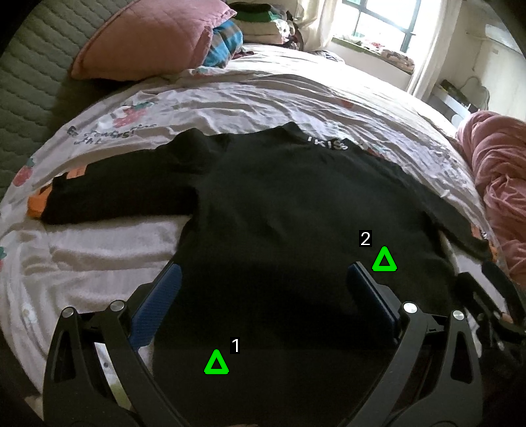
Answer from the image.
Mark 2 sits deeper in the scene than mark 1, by 0.094m.
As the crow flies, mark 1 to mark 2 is 0.227m.
